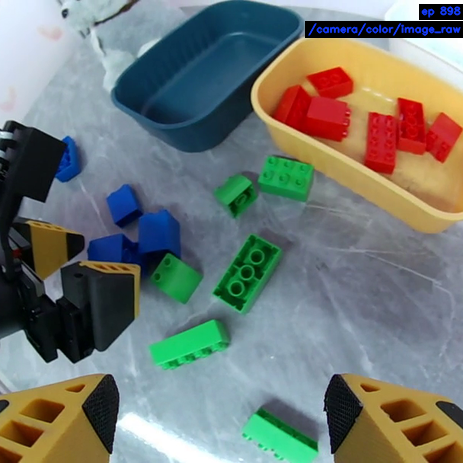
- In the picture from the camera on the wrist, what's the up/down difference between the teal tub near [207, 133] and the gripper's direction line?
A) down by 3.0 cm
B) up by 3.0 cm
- B
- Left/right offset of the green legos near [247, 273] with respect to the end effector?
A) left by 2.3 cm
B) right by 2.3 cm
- B
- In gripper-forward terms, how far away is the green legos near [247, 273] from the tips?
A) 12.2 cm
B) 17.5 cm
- B
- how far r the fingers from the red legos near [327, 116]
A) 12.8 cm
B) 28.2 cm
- B
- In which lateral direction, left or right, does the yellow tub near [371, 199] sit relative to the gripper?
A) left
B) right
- B
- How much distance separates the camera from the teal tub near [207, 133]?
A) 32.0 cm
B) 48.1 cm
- A
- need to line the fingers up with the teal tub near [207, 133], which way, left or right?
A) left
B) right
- A
